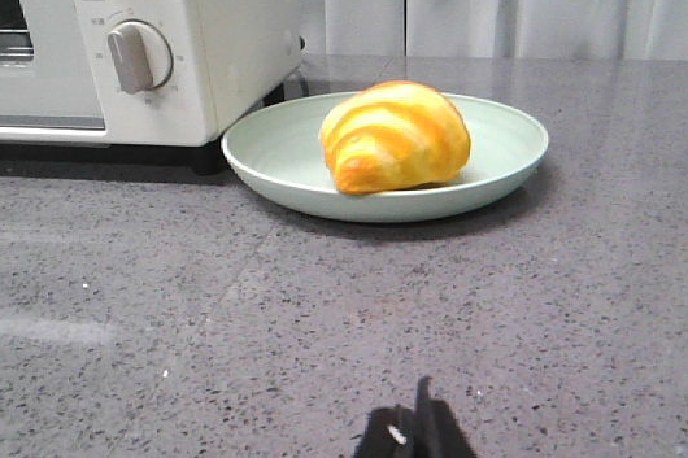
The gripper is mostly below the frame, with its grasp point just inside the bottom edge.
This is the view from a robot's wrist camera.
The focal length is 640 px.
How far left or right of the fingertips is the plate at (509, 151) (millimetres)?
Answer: right 65 millimetres
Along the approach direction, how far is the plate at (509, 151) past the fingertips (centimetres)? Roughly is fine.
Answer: 31 centimetres
